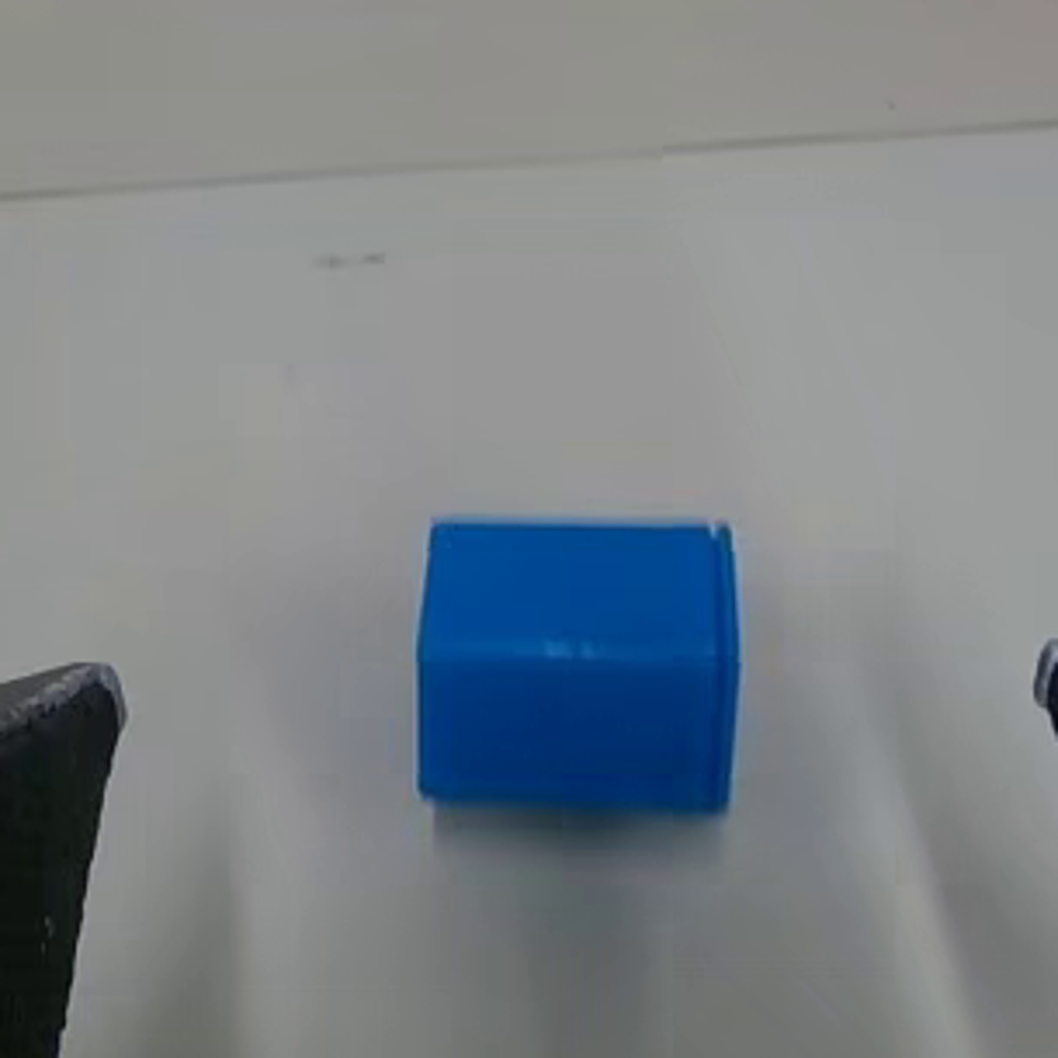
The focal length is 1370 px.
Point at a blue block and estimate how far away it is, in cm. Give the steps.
Location: (577, 664)
Opposite edges: (417, 663), (736, 668)
Apparent size = sqrt((736 - 417)^2 + (668 - 663)^2) = 319 px
True size ≈ 3.0 cm
Distance from the camera = focal length * true size / apparent size = 1370 * 3.0 / 319 = 12.9 cm
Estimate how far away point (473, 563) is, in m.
0.136
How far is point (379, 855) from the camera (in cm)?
14.8
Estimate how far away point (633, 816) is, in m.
0.149
